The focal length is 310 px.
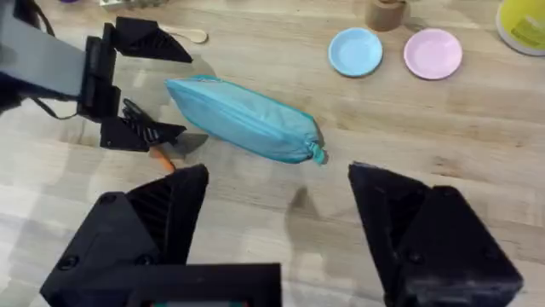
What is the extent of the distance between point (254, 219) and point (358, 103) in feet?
0.764

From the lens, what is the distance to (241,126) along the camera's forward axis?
40.5 cm

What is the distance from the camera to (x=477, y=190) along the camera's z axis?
0.417 metres

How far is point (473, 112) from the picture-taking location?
17.24 inches

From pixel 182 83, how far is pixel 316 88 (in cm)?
20.0

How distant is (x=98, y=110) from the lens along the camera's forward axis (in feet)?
1.301

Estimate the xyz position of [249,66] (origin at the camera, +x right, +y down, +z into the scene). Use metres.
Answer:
(-0.044, -0.135, 0.511)

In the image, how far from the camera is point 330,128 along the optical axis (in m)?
0.467

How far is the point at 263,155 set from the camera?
0.458m

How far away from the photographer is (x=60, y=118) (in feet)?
1.795

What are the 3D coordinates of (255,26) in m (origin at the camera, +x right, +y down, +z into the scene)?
(-0.036, -0.207, 0.524)

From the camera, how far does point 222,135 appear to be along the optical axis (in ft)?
1.510

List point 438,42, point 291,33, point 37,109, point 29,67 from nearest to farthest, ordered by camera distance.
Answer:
point 29,67 < point 438,42 < point 291,33 < point 37,109

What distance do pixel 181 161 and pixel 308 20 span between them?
308 millimetres

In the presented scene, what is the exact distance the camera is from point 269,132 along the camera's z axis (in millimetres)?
387

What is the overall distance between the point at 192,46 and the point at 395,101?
34.6 cm

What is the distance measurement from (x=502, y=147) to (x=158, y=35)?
49.3cm

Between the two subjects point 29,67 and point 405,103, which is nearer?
point 29,67

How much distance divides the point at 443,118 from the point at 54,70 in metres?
0.499

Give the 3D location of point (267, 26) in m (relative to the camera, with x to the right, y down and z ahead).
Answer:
(-0.014, -0.204, 0.520)

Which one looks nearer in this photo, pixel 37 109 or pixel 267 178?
pixel 267 178

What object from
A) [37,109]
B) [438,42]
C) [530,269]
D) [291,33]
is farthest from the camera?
[37,109]

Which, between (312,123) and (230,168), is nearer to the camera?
(312,123)
